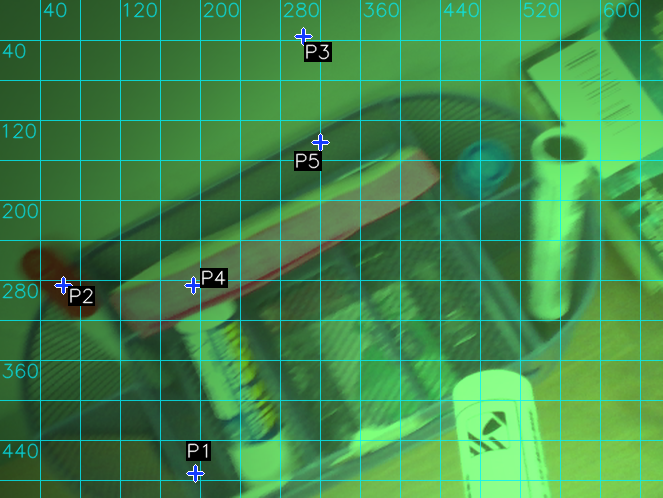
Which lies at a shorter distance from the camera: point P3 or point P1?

Point P3.

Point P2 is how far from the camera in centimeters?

About 30.0cm.

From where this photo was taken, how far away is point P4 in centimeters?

About 29.6cm.

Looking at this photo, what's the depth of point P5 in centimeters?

About 31.1cm.

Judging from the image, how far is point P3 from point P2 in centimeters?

About 12.6cm.

